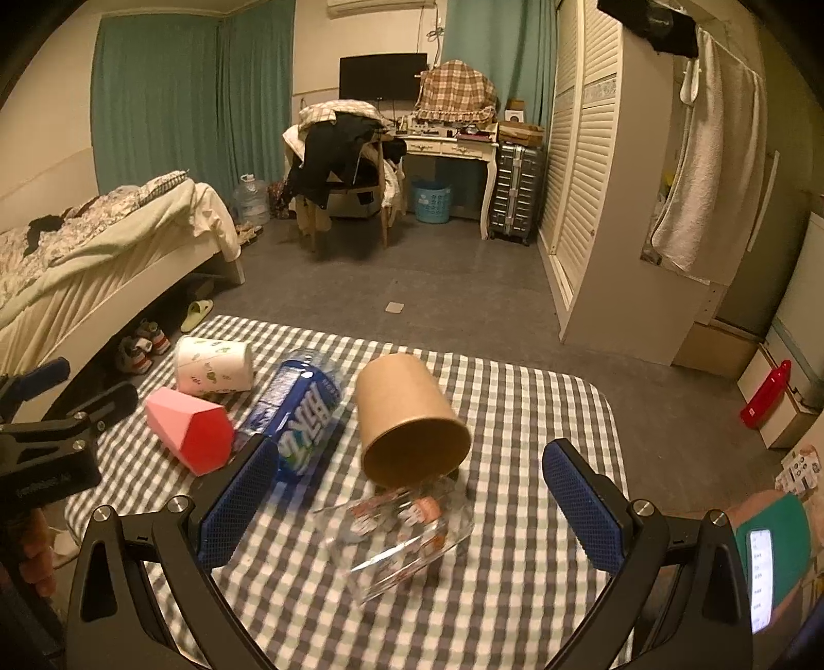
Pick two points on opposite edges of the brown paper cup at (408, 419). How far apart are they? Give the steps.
Actual span ≈ 6.9 cm
Edges: (359, 424), (454, 415)
Span in the image = sqrt((454 - 359)^2 + (424 - 415)^2) = 95 px
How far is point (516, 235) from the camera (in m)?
2.115
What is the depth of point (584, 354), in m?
1.186
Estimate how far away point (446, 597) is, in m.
0.175
